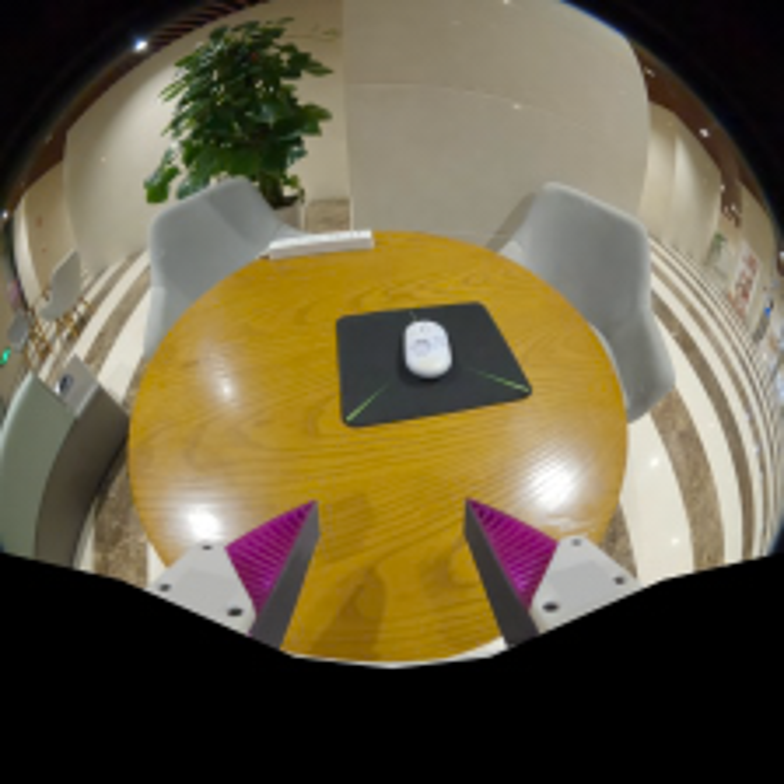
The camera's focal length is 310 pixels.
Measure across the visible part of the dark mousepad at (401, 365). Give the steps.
Actual span ≈ 23.7 cm
Edges: (340, 373), (507, 352)
Apparent span = sqrt((507 - 340)^2 + (373 - 352)^2) = 168 px
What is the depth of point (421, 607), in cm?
23.2
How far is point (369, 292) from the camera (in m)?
0.51
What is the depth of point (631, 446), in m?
1.16
